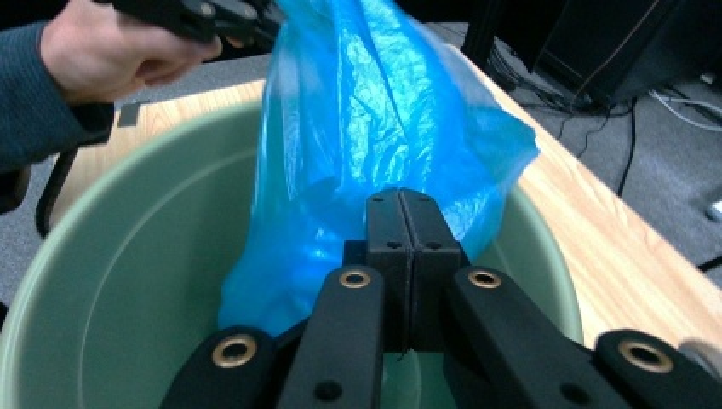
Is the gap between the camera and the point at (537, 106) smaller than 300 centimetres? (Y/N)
Y
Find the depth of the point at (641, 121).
152.2 centimetres
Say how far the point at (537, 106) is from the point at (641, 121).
43.3 centimetres
